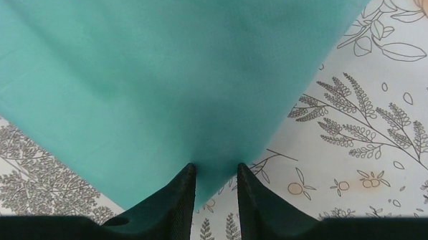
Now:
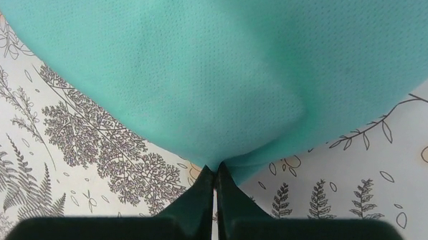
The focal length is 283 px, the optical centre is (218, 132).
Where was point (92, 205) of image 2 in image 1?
out of view
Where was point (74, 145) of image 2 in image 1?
[28, 207]
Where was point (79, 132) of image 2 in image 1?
[33, 194]
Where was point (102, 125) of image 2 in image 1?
[54, 187]
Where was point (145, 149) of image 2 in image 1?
[94, 204]
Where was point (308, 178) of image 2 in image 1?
[221, 212]
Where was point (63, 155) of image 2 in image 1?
hidden
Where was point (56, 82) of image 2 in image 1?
[9, 155]
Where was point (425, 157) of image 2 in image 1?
[290, 190]
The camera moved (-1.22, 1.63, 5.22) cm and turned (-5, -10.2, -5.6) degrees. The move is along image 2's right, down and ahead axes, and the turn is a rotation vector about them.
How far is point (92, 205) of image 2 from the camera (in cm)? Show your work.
Same point in image 1: out of view, so can't triangulate
Depth: about 21.4 cm
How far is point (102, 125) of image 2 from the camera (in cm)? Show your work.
Same point in image 1: (54, 187)
Lens distortion: small
Corrected for the turn = (54, 187) rotated by (5, 10.2, 5.6) degrees = (114, 146)
Shift in y = 146 - 125 = 21 px
Pixels from centre = 146 - 132 = 14 px
Depth = (focal length * move down - pixels from centre * move ahead) / shift = (283 * 1.63 - 14 * 5.22) / 21 = (461.29 - 73.08) / 21 = 388.21 / 21 = 18.5 cm
